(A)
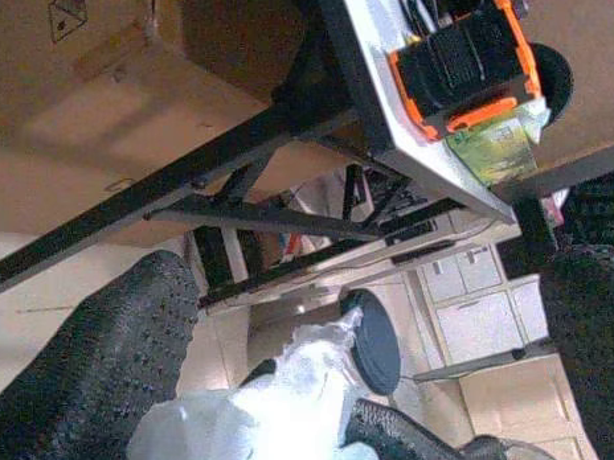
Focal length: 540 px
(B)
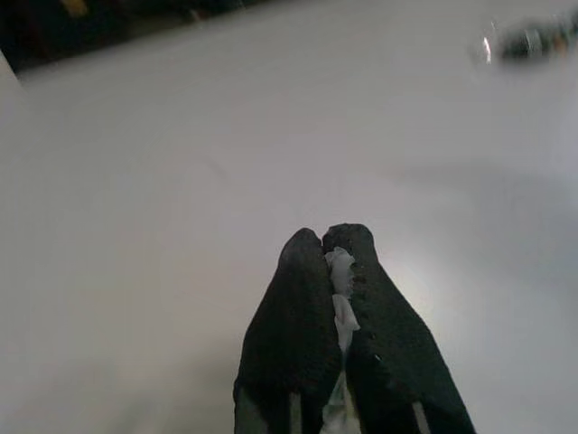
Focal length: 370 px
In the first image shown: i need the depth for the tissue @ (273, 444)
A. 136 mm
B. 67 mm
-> B.
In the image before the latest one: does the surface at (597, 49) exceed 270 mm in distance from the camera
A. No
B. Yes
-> B.
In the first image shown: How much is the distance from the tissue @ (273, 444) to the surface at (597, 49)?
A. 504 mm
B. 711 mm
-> B.
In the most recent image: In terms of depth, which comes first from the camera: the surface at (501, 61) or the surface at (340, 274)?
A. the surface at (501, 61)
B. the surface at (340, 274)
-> B.
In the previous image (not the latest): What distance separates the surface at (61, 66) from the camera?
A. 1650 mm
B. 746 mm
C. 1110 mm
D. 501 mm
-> D.
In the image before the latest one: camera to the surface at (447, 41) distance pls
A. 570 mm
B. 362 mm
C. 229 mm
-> B.
